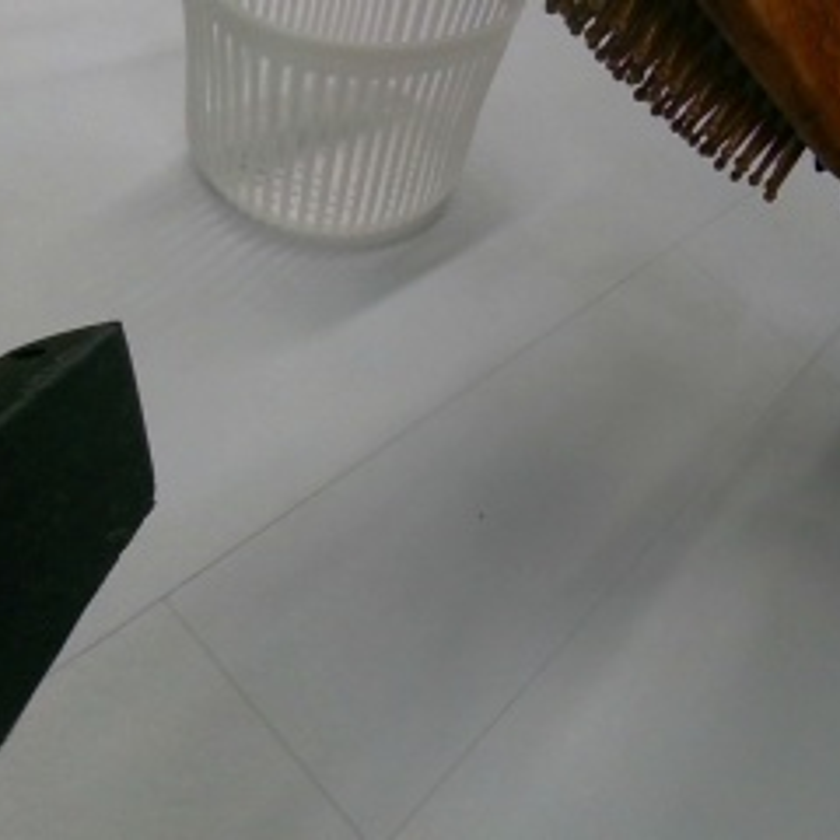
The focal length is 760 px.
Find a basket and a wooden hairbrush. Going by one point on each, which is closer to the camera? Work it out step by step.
Basket: pixel (337, 85), depth ≈ 25.9 cm
Wooden hairbrush: pixel (799, 75), depth ≈ 16.1 cm
Depths: 16.1 < 25.9
Closer: wooden hairbrush
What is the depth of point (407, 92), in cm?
27.3
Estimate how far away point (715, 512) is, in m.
0.305
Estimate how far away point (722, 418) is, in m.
0.338
